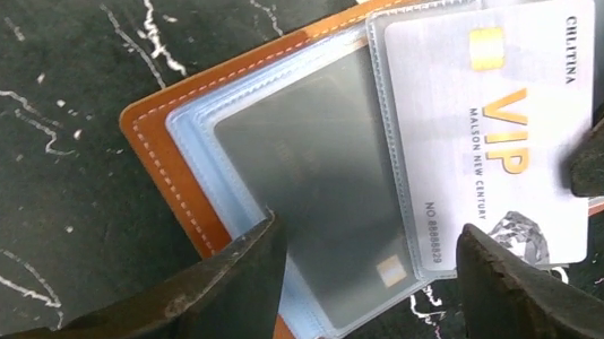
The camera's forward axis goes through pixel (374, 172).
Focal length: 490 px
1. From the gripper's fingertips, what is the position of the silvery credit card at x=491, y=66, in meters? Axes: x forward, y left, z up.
[-0.017, -0.034, 0.046]
